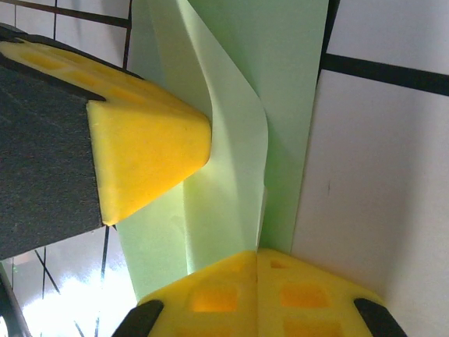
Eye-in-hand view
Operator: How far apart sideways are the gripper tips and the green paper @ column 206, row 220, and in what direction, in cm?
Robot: Left: 1.7 cm.
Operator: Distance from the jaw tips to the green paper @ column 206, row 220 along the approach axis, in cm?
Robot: Around 1.9 cm.
